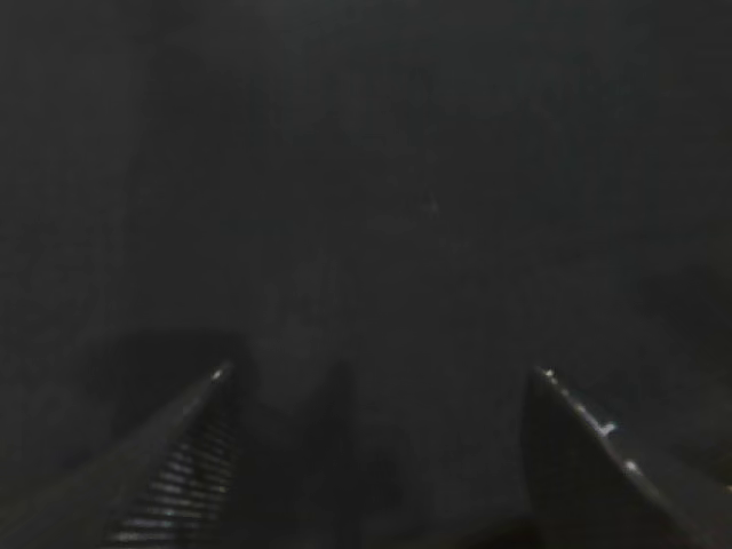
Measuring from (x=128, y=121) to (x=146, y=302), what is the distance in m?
0.126

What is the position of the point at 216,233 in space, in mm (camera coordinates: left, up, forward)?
(83, 12, 313)

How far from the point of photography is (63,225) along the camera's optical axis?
315 millimetres

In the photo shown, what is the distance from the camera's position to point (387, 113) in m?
0.355

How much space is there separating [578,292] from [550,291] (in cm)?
1.4

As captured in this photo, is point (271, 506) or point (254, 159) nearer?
point (271, 506)

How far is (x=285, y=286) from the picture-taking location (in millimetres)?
298

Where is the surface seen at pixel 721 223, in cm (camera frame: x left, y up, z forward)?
(-19.8, 1.8, 31.6)

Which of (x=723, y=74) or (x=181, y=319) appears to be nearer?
(x=181, y=319)

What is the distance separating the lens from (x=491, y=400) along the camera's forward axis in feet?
0.884

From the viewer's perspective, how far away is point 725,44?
0.382 meters

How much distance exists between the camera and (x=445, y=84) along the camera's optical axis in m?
0.367

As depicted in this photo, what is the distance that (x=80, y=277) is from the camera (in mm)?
300

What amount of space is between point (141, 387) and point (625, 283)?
0.825ft

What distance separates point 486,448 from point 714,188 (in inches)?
8.07

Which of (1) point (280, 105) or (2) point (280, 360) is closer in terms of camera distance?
(2) point (280, 360)

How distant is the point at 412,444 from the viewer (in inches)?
10.24

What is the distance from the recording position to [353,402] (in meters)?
0.269

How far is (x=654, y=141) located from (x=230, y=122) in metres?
0.260

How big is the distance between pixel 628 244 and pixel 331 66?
214 mm

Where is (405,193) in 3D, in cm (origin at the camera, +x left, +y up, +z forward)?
(-2.3, 3.6, 32.6)
